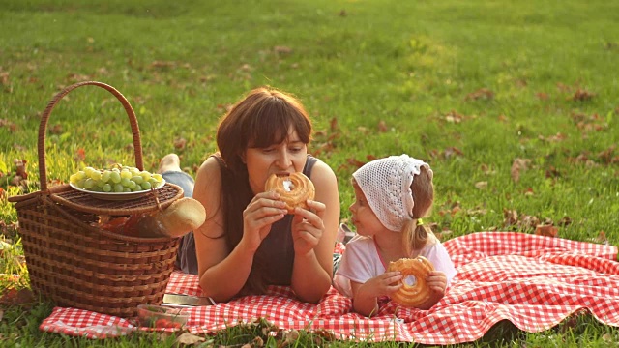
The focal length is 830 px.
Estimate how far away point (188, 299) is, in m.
3.943
